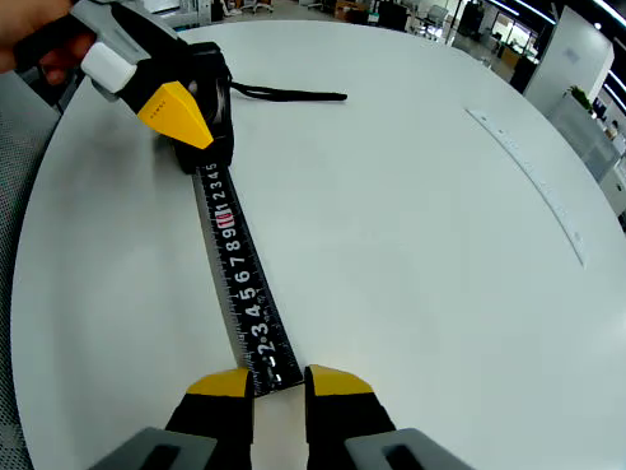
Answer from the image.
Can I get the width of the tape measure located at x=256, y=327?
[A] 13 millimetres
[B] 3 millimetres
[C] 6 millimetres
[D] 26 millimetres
D
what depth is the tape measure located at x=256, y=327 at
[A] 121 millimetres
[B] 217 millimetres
A
